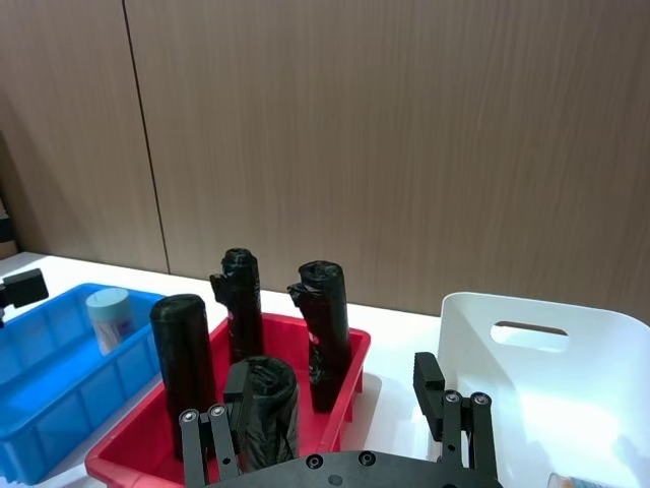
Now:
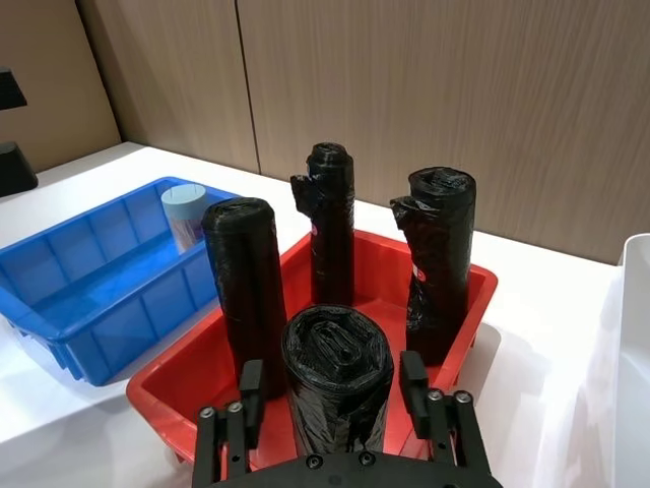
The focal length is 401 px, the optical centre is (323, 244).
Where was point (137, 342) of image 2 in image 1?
[73, 435]
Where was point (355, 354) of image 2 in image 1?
[275, 380]
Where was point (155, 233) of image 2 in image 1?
[72, 337]
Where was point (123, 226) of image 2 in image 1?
[41, 332]
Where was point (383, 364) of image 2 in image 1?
[292, 383]
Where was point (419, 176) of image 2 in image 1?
[305, 268]
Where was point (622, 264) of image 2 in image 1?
[441, 316]
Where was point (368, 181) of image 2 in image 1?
[268, 274]
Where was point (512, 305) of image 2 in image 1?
[388, 358]
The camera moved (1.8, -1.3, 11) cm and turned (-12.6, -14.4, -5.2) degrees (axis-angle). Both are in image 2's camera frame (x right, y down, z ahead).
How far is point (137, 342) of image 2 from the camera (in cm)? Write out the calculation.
In image 1: (73, 435)
Lens distortion: small
Corrected for the turn = (73, 435) rotated by (12.6, 14.4, 5.2) degrees = (198, 306)
Shift in x = 198 - 137 = 61 px
Pixels from centre = 198 - 323 = -125 px
Depth = (focal length × move right - pixels from centre × move ahead) / shift = (401 × 1.8 - (-125) × 11) / 61 = (721.8 - (-1375)) / 61 = 2096.8 / 61 = 34.4 cm
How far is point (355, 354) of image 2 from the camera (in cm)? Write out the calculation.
In image 1: (275, 380)
Lens distortion: small
Corrected for the turn = (275, 380) rotated by (12.6, 14.4, 5.2) degrees = (369, 287)
Shift in y = 287 - 354 = -67 px
Pixels from centre = 287 - 244 = 43 px
Depth = (focal length × move down - pixels from centre × move ahead) / shift = (401 × (-1.3) - 43 × 11) / (-67) = (-521.3 - 473) / (-67) = -994.3 / (-67) = 14.8 cm
